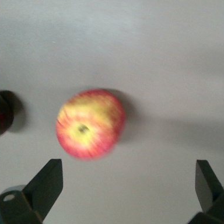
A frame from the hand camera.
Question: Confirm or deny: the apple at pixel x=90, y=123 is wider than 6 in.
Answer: No.

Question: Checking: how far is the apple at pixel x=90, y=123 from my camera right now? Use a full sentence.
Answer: From the lens, the apple at pixel x=90, y=123 is about 227 mm away.

